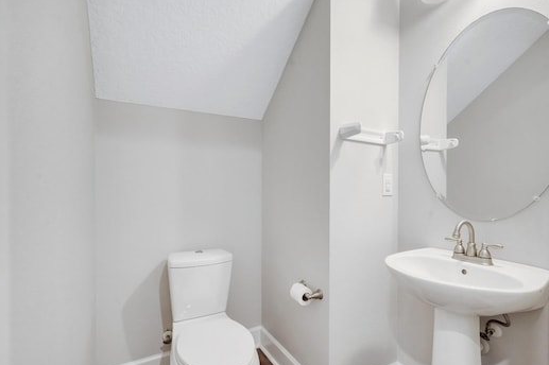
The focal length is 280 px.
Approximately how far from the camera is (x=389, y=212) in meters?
1.53

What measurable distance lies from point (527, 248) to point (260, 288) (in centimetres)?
158

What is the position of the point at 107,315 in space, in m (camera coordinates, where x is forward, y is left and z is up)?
(1.63, 0.93, -0.75)

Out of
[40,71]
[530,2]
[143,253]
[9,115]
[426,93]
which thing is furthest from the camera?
[143,253]

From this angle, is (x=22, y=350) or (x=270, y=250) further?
(x=270, y=250)

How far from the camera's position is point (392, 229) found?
1.55m

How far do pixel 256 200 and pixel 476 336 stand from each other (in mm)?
1449

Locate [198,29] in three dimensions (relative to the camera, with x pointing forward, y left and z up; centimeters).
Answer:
(149, 38, 79)

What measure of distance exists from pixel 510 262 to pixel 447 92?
841 mm

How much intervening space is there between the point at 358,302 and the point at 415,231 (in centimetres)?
49

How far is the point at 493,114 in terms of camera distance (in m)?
1.19

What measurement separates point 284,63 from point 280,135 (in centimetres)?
43

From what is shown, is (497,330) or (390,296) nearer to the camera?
(497,330)

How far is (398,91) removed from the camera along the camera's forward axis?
5.18 feet

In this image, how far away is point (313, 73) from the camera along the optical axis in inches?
57.0

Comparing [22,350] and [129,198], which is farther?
[129,198]

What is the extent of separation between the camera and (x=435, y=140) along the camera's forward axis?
1.38 meters

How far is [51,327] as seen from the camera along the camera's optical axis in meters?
0.71

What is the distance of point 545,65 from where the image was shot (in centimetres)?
105

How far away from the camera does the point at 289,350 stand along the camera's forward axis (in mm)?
1661

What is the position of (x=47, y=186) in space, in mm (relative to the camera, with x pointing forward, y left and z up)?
(702, 533, -10)

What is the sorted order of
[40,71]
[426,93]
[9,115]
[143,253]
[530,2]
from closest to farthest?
[9,115]
[40,71]
[530,2]
[426,93]
[143,253]

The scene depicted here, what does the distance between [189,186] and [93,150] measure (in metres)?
0.53
